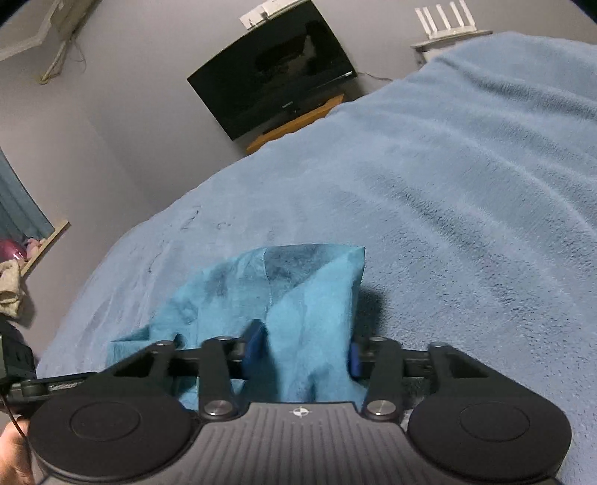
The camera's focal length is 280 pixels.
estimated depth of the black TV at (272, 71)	1.153 meters.
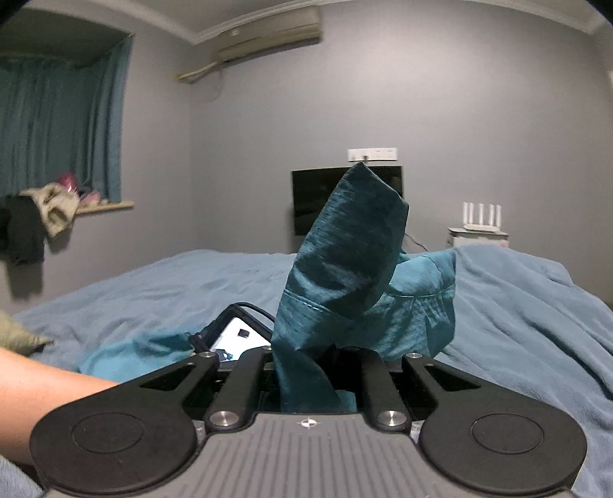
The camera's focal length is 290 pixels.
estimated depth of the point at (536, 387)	0.315 meters.
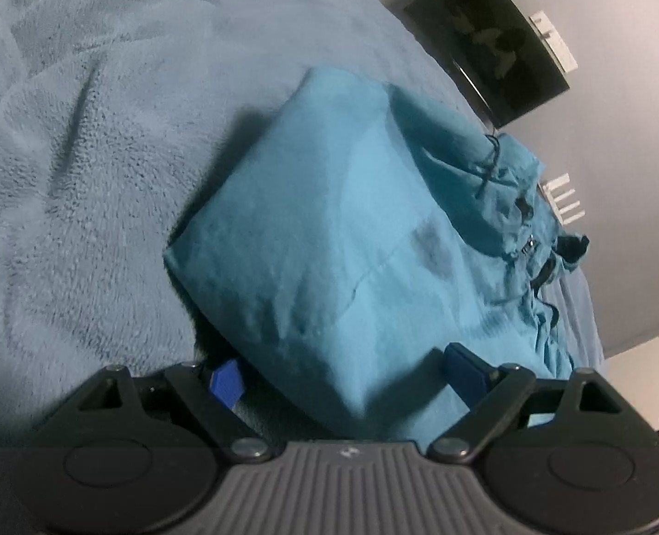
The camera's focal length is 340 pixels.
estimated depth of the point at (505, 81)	1.330 meters.
